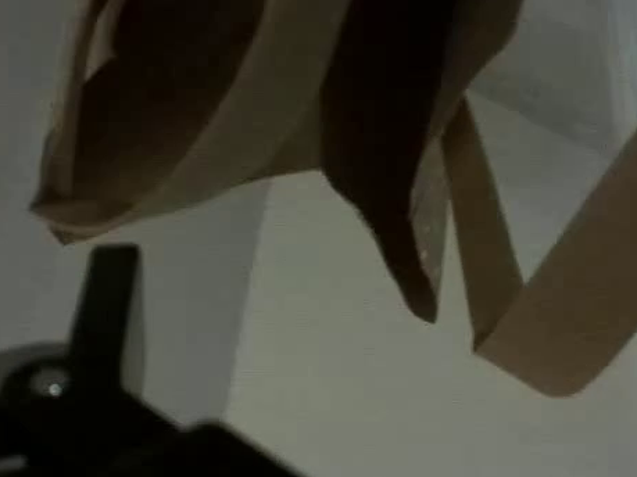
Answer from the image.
- nearest pick (pixel (179, 361), pixel (548, 150)): Pixel (179, 361).
- pixel (534, 240) depth (from camera): 0.749 metres.
- which nearer pixel (125, 283) vs pixel (540, 167): Pixel (125, 283).
- pixel (74, 345) camera depth: 0.125 metres.
- pixel (539, 142) camera distance: 0.788 metres.
- pixel (179, 361) to pixel (540, 167) straight line: 0.367 metres.
- pixel (548, 150) to pixel (534, 240) dist: 0.084 metres.
